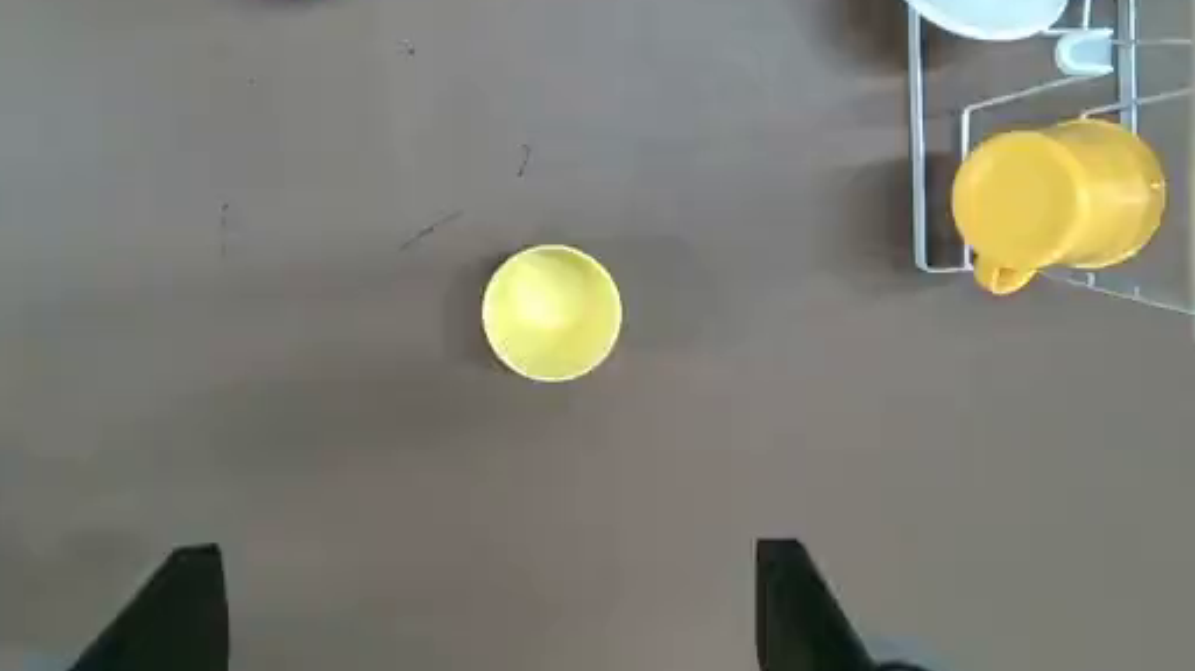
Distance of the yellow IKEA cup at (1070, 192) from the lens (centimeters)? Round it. Roughly 40 centimeters
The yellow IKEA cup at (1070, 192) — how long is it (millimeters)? Roughly 97 millimeters
